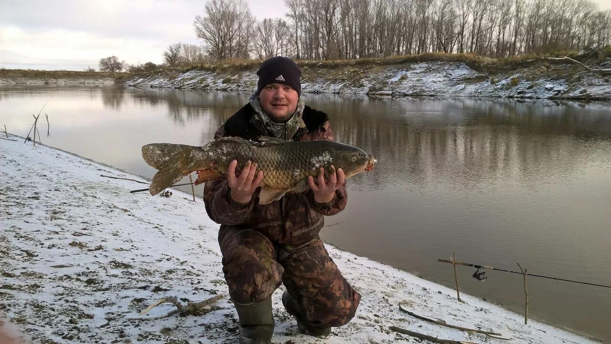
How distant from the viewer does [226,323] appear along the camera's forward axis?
2.40 meters

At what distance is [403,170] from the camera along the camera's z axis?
27.6 ft

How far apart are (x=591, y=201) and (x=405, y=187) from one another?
9.77 ft

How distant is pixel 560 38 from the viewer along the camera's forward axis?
4384cm

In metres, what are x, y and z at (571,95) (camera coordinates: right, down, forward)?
(16.41, -4.71, 23.84)

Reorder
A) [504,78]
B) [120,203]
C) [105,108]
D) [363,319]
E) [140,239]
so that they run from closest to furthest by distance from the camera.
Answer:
[363,319], [140,239], [120,203], [105,108], [504,78]

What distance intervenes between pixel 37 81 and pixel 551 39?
223ft

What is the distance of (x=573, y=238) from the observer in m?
5.07

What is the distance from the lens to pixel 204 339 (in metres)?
2.19

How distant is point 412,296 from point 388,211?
8.79 feet

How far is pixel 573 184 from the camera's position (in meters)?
7.29

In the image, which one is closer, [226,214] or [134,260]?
[226,214]

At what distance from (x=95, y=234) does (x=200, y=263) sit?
1.11 meters

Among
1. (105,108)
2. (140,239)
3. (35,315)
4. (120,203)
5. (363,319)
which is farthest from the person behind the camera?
(105,108)

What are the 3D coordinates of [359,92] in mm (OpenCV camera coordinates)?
(4721, -7041, 34101)

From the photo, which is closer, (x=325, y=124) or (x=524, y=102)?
(x=325, y=124)

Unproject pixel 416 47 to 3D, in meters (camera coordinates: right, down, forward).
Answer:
(14.96, -16.83, 52.18)

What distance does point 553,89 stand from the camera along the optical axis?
2493cm

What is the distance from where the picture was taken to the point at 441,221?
569 centimetres

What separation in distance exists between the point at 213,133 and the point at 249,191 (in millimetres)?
10596

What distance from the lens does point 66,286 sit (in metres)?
2.56

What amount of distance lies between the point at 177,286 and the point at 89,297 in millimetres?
591
